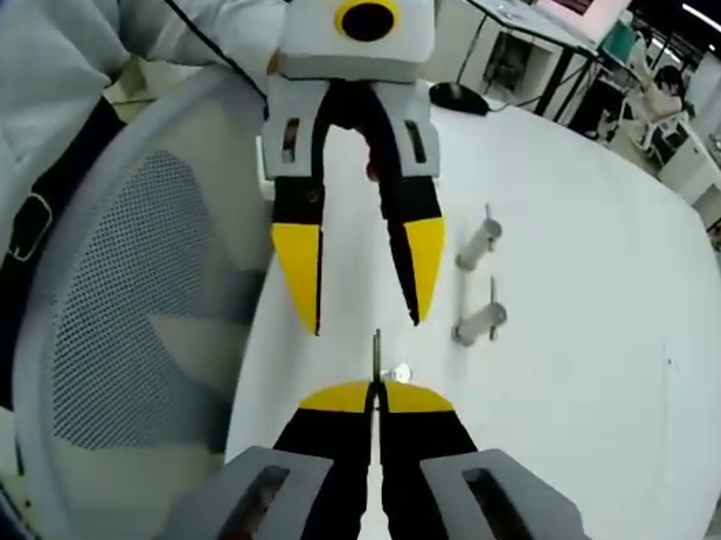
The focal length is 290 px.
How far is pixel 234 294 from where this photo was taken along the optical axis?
282 mm

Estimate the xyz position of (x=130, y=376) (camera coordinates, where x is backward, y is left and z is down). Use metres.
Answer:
(-0.157, 0.174, 0.083)

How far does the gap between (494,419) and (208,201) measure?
323mm

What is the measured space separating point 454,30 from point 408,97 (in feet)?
6.198

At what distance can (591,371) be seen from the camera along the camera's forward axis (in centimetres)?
23.5

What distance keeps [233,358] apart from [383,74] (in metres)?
0.304

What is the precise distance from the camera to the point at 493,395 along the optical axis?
22.6 centimetres

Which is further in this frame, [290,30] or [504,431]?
[504,431]

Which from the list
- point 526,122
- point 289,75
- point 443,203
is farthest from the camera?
point 526,122

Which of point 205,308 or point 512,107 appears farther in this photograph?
point 512,107

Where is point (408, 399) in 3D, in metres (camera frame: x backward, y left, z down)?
(-0.093, -0.016, 0.046)

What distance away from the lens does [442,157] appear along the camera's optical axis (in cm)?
34.8

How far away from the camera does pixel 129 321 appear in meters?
0.165

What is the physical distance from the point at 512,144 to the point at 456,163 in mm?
133

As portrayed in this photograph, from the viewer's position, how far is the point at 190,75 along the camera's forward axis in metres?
0.173

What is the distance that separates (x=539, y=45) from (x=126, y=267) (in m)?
2.201

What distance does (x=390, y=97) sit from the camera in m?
0.131

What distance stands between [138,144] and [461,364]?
32.1cm

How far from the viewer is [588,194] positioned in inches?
14.01

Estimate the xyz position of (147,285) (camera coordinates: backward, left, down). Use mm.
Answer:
(-182, 166, 14)

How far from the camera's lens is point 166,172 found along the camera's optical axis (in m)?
0.186

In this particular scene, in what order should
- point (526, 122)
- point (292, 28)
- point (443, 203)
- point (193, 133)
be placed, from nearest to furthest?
point (292, 28) → point (193, 133) → point (443, 203) → point (526, 122)
